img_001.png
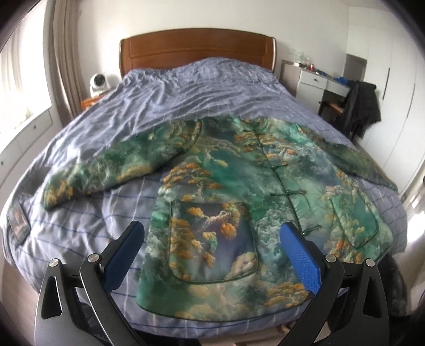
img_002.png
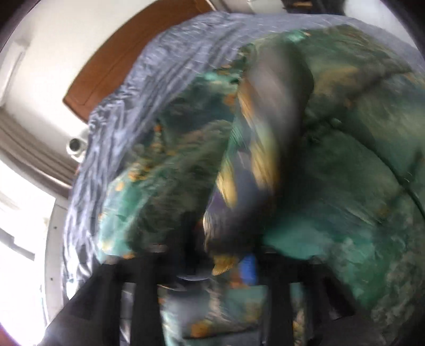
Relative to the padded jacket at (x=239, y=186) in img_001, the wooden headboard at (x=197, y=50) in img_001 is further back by 40.5 inches.
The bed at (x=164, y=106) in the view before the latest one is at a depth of 28.8 inches.
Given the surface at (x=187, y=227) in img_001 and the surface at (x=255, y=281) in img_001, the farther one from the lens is the surface at (x=187, y=227) in img_001.
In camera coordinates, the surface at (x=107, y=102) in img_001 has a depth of 33.1 inches.
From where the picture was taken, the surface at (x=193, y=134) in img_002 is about 8.2 inches away.
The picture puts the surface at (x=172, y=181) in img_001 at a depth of 13.1 inches.
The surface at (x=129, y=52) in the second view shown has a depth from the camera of 40.7 inches.
